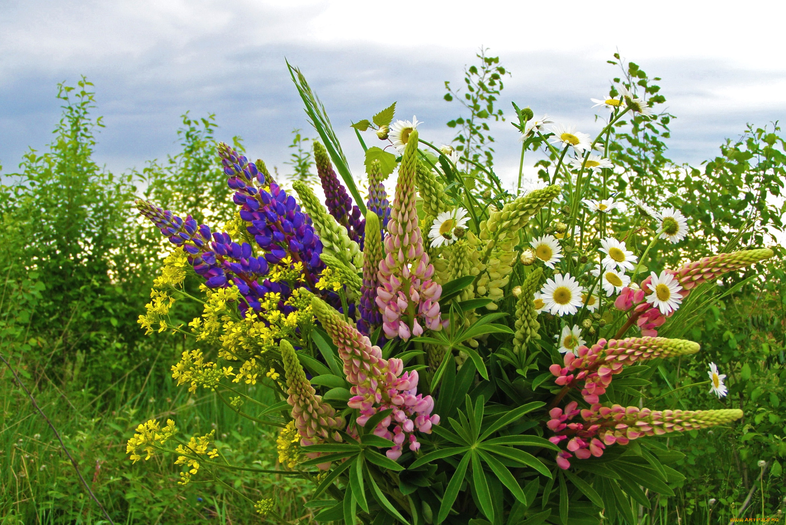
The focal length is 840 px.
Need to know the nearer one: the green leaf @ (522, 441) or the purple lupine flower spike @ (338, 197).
The green leaf.
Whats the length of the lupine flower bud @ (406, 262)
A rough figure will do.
About 20cm.
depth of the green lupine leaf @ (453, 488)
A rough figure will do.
About 80cm.
